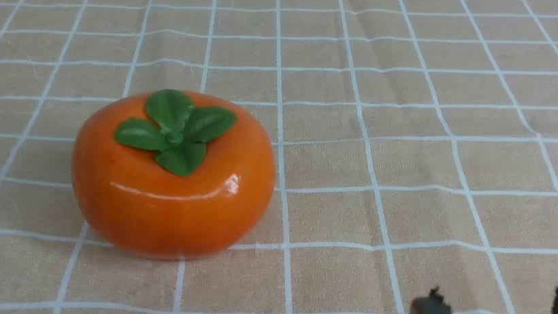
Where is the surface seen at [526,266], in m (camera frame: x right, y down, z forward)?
(0.115, 0.051, 0.290)

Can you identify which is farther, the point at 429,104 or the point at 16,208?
the point at 429,104

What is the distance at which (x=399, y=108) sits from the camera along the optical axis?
1.260 ft

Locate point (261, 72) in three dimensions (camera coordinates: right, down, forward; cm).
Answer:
(-1.2, -5.6, 41.1)

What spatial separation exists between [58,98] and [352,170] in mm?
186

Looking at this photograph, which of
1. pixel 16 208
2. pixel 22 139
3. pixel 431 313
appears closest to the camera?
pixel 431 313

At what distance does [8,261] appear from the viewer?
27.6 cm

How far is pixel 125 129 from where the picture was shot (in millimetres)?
258

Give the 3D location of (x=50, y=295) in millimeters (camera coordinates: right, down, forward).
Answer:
(-99, 60, 262)

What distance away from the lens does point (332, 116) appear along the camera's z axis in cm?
37.5

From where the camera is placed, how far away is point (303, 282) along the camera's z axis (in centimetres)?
27.6

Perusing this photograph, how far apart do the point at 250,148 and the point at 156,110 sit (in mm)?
46

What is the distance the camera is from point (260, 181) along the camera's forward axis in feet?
0.862

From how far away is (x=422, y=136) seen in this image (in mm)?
364

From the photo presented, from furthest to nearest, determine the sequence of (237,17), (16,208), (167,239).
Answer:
(237,17), (16,208), (167,239)

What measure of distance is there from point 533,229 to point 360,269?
3.66 inches

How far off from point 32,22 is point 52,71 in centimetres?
7.2

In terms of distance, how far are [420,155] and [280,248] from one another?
0.107 metres

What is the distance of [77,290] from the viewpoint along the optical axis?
26.5cm

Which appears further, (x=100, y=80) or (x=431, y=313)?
(x=100, y=80)

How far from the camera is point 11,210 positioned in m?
0.301

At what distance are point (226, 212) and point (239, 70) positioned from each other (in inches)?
7.06
